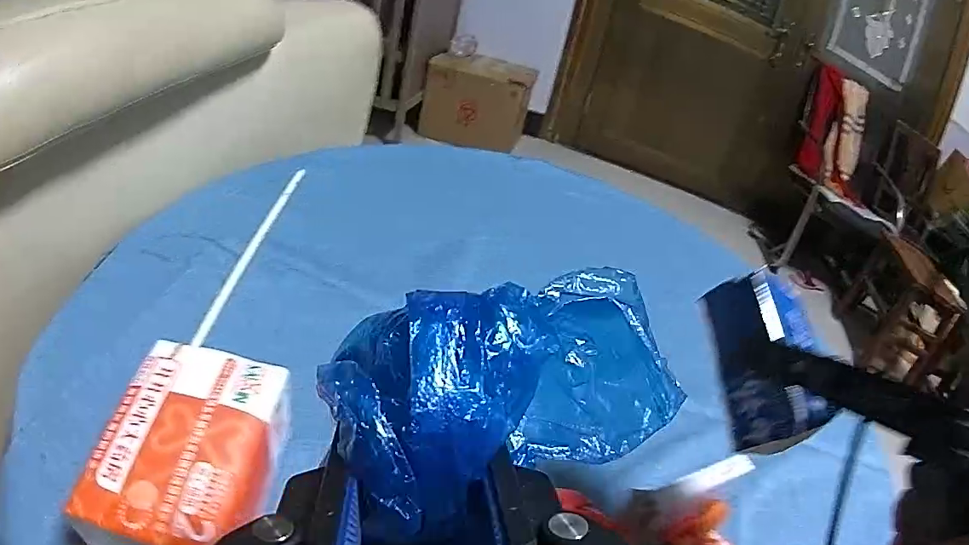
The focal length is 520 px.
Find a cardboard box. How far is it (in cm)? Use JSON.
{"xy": [476, 98], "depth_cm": 221.2}
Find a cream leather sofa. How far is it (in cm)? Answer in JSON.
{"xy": [64, 67], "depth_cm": 34.4}
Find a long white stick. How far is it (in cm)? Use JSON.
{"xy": [247, 257], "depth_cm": 48.1}
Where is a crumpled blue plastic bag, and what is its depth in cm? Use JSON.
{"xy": [480, 384], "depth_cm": 9.7}
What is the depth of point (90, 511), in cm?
20.6
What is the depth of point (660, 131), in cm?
247.7
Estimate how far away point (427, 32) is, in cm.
210.2
